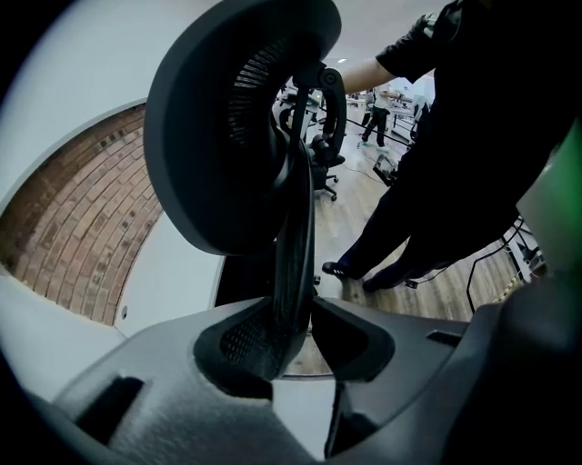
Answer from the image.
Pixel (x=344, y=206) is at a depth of 1.500 metres.
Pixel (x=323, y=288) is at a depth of 1.010 metres.
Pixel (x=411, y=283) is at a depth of 0.866 metres.
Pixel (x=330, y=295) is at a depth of 0.964 metres.
